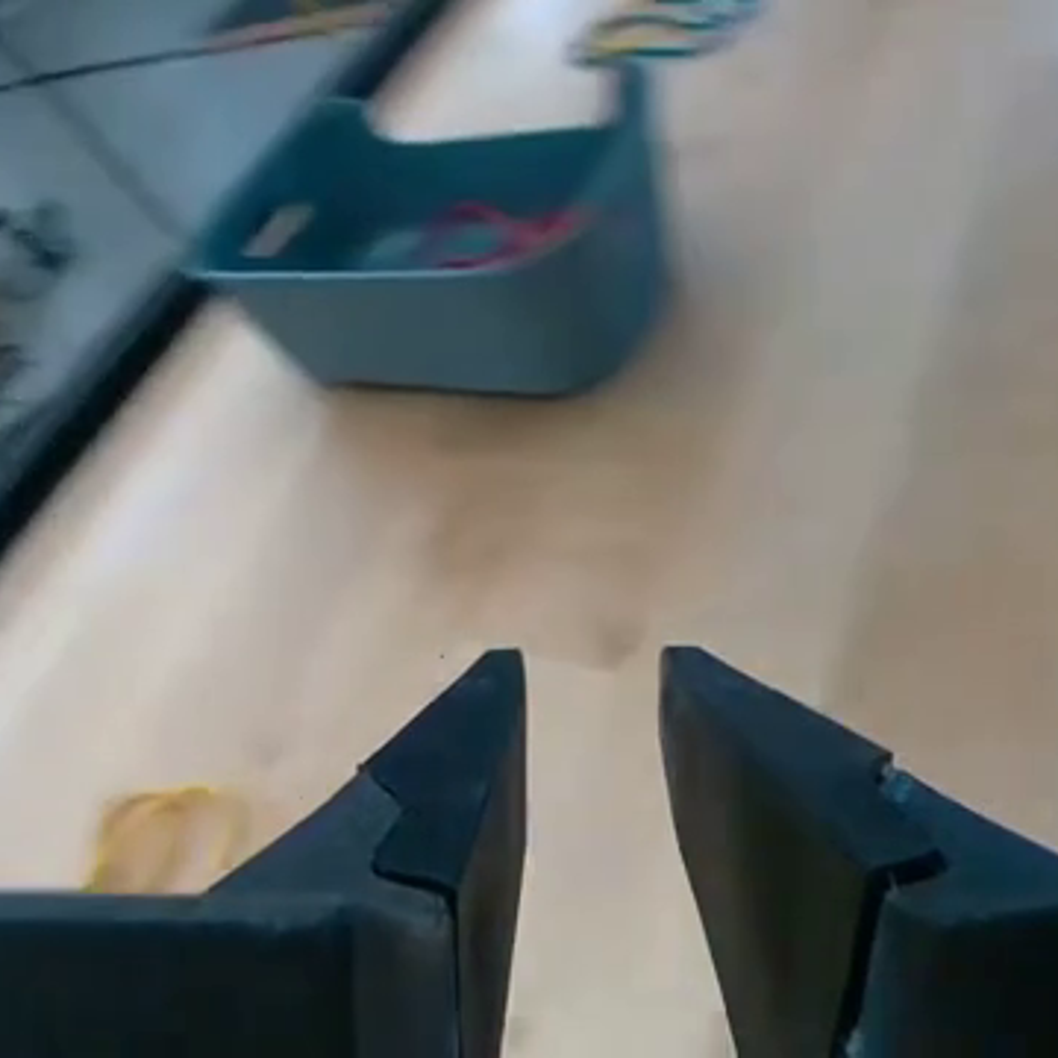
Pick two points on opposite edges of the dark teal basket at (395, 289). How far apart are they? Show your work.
Actual span: about 14.5 cm
Edges: (204, 276), (660, 222)
Span in pixels = sqrt((660 - 204)^2 + (276 - 222)^2) = 459 px
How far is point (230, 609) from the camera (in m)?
0.298
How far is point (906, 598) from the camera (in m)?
0.217
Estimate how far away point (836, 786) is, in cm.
7.1
